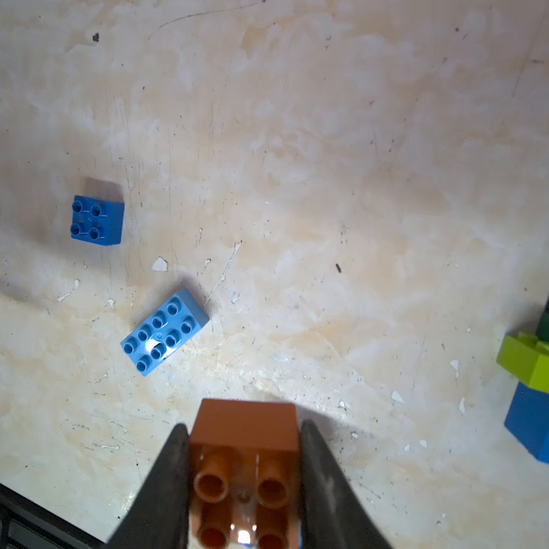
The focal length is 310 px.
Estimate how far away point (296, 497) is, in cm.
8.3
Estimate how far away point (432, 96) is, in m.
0.20
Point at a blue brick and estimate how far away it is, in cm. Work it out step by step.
Pixel: (179, 319)
Edges: (150, 316), (178, 348)
Apparent size = √((178 − 150)² + (348 − 316)²) = 43 px
Physical size ≈ 3.0 cm
Distance from the camera = focal length × physical size ÷ apparent size = 310 × 3.0 ÷ 43 = 21.6 cm
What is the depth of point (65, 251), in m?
0.27
